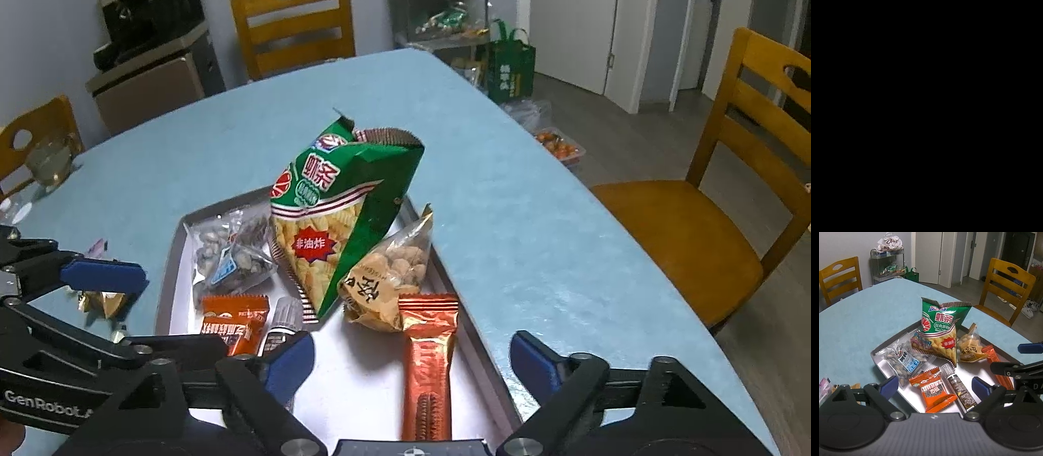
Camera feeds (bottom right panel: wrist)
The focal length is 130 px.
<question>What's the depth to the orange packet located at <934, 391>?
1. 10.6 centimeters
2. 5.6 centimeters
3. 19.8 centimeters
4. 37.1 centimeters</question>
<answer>3.</answer>
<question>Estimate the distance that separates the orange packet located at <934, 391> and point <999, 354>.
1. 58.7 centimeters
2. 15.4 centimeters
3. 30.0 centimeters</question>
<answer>2.</answer>
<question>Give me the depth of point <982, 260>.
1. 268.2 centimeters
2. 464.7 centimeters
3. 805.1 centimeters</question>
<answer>1.</answer>
